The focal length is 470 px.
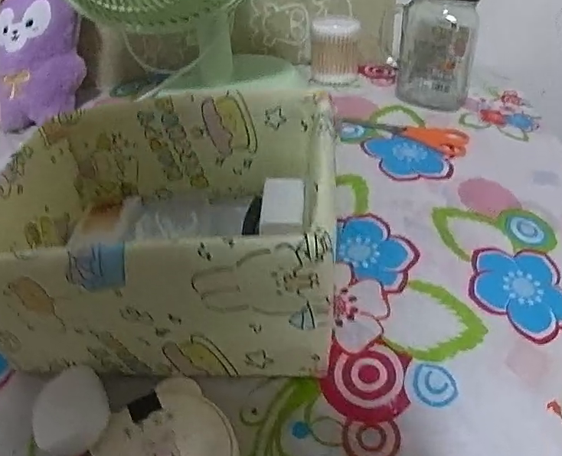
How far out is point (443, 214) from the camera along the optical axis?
1.127 feet

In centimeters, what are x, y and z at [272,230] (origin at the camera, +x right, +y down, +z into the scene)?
(-0.5, 0.2, 27.7)

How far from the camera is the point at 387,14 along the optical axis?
1.832ft

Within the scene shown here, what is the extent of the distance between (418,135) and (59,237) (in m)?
0.325

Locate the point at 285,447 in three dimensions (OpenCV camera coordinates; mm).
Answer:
(1, 107, 213)

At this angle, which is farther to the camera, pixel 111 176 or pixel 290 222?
pixel 111 176

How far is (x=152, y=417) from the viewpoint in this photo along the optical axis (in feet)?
0.729

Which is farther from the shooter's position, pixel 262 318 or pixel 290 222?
pixel 290 222

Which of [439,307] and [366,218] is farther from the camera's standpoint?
[366,218]

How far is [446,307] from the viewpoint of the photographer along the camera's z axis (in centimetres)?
27.4

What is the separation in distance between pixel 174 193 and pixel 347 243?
0.130 m

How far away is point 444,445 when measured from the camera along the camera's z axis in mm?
205

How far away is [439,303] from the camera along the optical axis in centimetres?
27.6

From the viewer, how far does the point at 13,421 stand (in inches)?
9.13

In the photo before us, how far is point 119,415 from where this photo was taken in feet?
0.737

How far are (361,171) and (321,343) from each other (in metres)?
0.209

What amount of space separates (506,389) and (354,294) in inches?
4.25

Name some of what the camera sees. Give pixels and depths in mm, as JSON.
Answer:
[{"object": "pale green cartoon-print box", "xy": [150, 295], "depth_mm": 196}, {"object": "white round puff", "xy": [71, 412], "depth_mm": 214}]
